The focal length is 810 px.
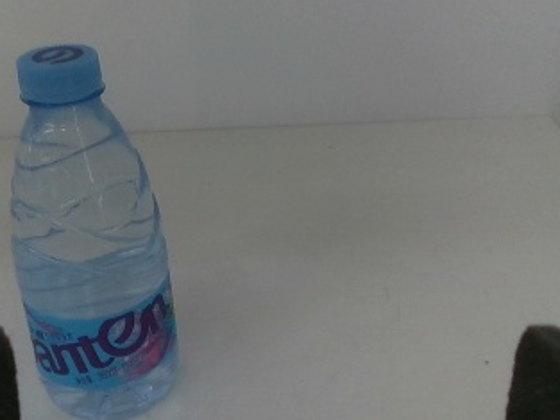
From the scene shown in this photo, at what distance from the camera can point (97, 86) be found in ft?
1.011

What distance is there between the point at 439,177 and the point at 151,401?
289mm

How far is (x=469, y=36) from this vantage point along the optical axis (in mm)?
619

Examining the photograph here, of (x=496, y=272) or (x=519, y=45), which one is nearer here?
(x=496, y=272)

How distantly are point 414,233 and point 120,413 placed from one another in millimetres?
226

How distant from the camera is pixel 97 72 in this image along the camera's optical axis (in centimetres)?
30.7

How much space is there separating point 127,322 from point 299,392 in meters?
0.091

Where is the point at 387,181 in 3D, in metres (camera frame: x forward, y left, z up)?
(0.571, -0.074, 0.020)

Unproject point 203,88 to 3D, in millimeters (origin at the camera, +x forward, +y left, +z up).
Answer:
(633, 61, 96)

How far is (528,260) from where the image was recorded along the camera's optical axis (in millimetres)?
481

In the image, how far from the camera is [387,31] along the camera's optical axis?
0.615 metres

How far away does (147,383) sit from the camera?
1.183 feet

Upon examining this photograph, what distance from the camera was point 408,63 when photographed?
62.9cm

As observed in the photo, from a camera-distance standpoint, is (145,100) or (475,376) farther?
(145,100)

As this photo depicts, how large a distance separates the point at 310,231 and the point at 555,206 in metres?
0.159

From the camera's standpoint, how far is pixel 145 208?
33.7cm

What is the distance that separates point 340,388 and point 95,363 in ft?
0.377

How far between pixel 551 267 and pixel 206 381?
0.213m

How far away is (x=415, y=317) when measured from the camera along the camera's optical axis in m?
0.433

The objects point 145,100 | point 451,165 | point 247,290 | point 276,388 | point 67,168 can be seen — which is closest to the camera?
point 67,168

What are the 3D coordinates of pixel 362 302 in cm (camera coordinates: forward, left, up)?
(44.3, -4.4, -5.0)

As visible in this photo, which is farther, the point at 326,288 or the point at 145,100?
the point at 145,100

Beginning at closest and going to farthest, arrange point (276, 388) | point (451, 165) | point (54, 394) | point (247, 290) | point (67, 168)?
point (67, 168) → point (54, 394) → point (276, 388) → point (247, 290) → point (451, 165)
